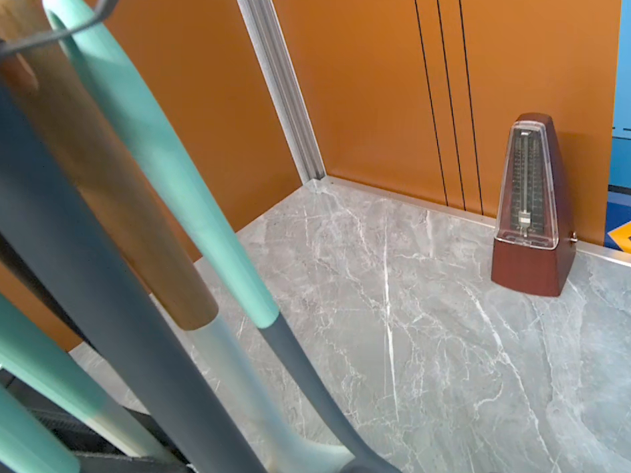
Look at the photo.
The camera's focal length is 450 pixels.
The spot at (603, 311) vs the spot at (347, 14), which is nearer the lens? the spot at (603, 311)
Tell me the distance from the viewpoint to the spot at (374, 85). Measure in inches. 29.8 inches
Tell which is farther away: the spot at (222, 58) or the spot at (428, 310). the spot at (222, 58)
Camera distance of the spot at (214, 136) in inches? 34.5 inches
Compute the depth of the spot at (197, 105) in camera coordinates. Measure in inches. 33.2 inches
